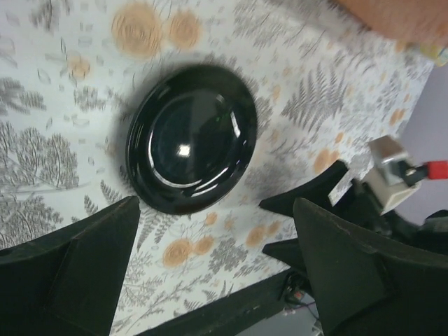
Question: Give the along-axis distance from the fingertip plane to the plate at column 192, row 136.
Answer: 4.4 inches from the fingertips.

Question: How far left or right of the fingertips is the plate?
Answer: Maybe 1.0 inches left.

